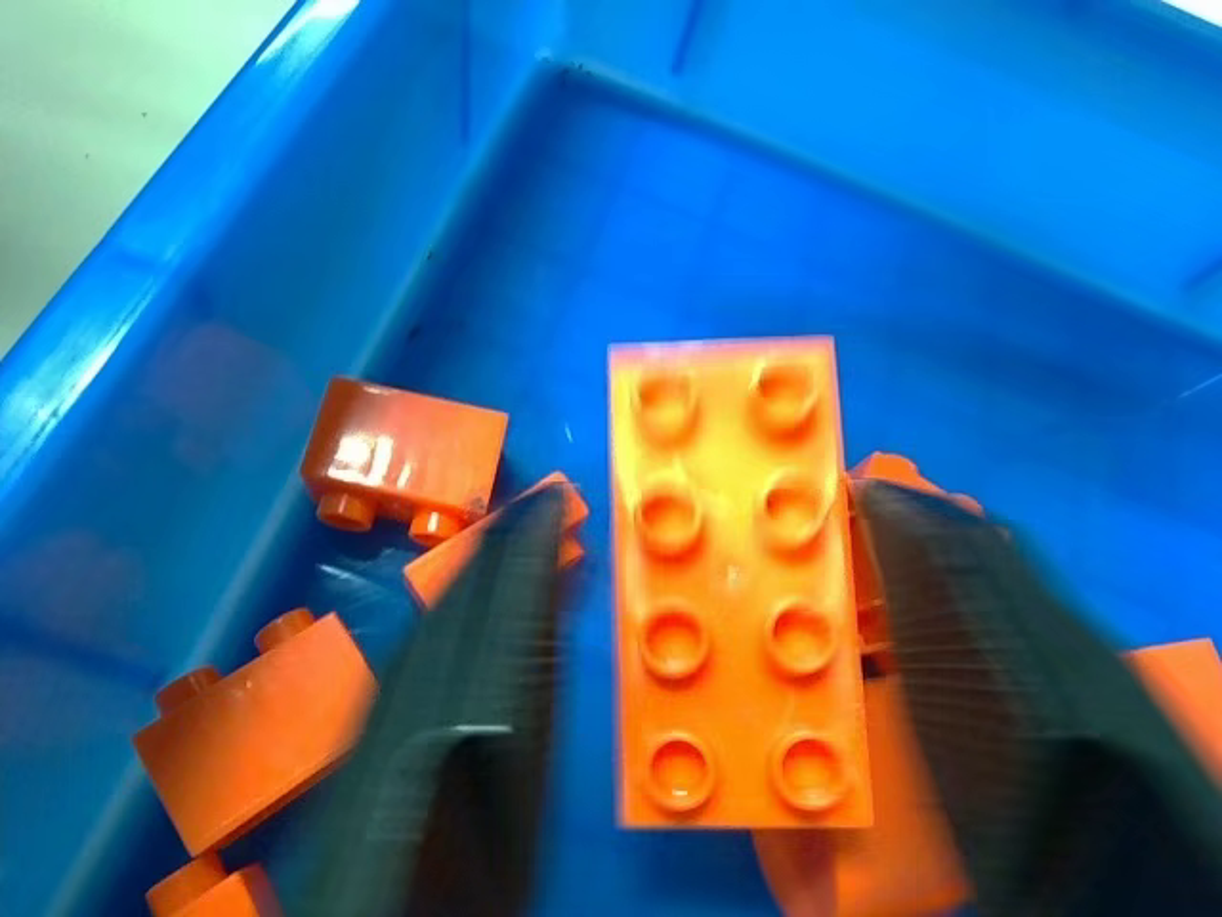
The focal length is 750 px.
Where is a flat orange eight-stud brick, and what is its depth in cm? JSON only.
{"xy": [736, 612], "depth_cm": 9.5}
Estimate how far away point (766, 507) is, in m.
0.099
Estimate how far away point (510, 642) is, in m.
0.069
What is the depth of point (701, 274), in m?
0.174
